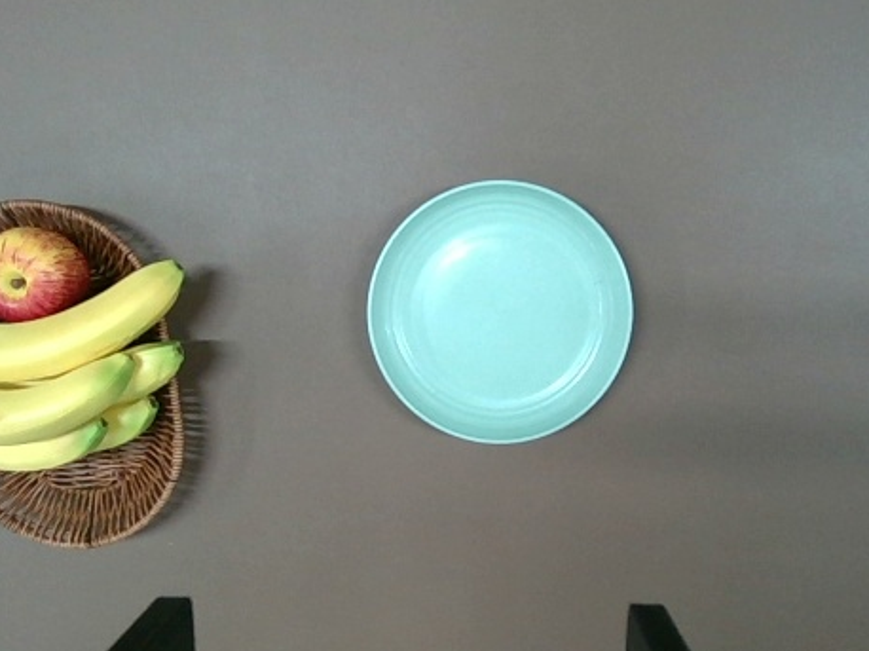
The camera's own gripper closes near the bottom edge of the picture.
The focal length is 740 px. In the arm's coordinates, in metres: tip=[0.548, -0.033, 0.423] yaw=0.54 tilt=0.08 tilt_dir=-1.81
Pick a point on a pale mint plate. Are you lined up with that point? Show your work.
Pale mint plate: pixel (499, 298)
Where the gripper would land: (475, 369)
Gap right in the image ≈ 0.019 m
Gap up in the image ≈ 0.055 m
Image right, in the arm's axes = (cos(yaw), sin(yaw)) = (cos(0.54), sin(0.54)) = (0.858, 0.514)
Image up, in the arm's axes = (-sin(yaw), cos(yaw)) = (-0.514, 0.858)
Move = gap right * image right + gap up * image up = 0.019 * (0.858, 0.514) + 0.055 * (-0.514, 0.858) = (-0.012, 0.057) m
Goal = tip + move = (0.548, -0.033) + (-0.012, 0.057) = (0.536, 0.024) m
Length of the move = sqrt((-0.012)^2 + 0.057^2) = 0.058 m
Lined up (within 0.02 m)? 0.058 >= 0.02, so no
